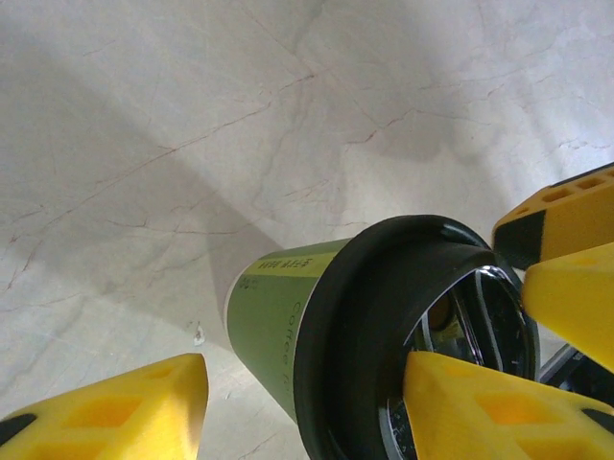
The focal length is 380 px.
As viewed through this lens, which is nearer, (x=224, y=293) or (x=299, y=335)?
(x=299, y=335)

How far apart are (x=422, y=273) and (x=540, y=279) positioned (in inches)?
1.39

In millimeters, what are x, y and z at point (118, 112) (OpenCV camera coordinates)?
(-84, -55, 172)

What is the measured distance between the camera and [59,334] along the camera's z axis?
158mm

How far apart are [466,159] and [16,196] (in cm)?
28.6

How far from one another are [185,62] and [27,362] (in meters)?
0.152

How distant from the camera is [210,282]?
0.190m

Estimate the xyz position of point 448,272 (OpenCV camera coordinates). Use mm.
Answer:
(37, 10, 95)

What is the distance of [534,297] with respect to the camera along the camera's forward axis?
10.5 cm

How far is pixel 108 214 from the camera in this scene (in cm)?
16.8

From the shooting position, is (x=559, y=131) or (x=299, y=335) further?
(x=559, y=131)

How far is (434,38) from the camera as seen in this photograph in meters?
0.279

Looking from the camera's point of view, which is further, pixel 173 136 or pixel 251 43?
pixel 251 43

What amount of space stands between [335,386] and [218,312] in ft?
0.362

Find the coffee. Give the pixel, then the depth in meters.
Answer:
(273, 321), 0.132 meters

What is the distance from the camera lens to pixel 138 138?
17.5 centimetres

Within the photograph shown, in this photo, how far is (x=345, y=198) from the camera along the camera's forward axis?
0.767 feet

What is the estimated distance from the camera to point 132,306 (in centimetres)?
17.2
